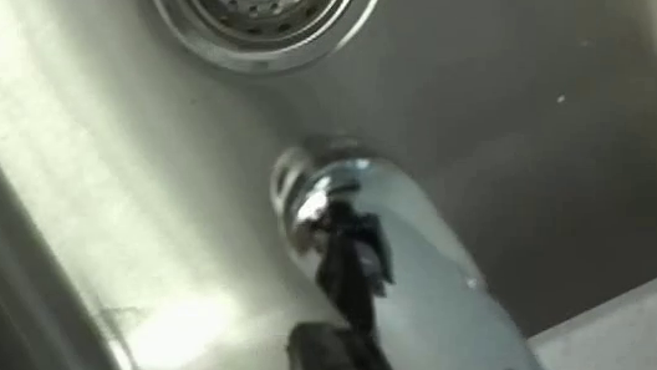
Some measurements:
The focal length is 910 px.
The spot at column 307, row 49 sits deeper in the scene than the spot at column 611, row 328, by 12 cm.
The camera depth at the spot at column 212, row 241 is 47 cm.
By my estimate, the spot at column 97, row 65 is 44 cm from the camera.
